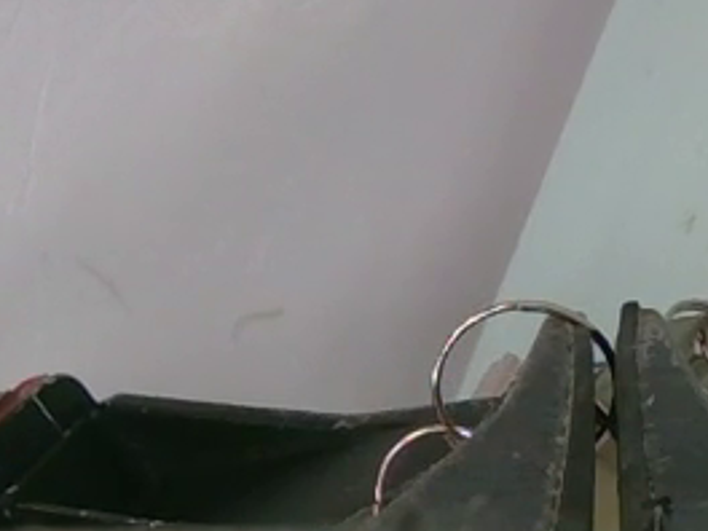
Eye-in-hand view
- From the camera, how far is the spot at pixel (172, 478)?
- roughly 8 inches
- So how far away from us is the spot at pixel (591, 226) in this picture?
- roughly 26 inches
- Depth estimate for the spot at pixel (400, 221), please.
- roughly 31 inches
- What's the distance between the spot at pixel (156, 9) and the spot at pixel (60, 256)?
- roughly 6 inches
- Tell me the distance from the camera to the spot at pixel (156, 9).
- roughly 28 inches
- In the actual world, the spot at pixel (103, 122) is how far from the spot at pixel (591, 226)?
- roughly 12 inches
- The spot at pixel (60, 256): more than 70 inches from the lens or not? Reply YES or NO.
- NO
